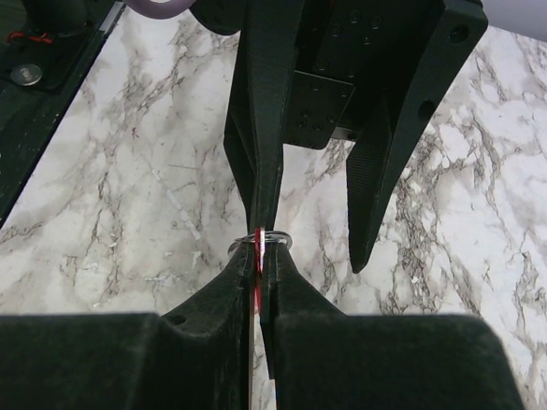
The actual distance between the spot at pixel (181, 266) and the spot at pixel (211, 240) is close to 1.5 inches.
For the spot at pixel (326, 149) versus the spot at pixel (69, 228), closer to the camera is the spot at pixel (69, 228).
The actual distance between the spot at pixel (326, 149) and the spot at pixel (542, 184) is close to 11.4 inches.
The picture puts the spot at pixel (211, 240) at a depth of 14.2 inches.
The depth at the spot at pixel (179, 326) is 2.7 inches.
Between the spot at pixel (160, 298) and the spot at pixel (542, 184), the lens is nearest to the spot at pixel (160, 298).
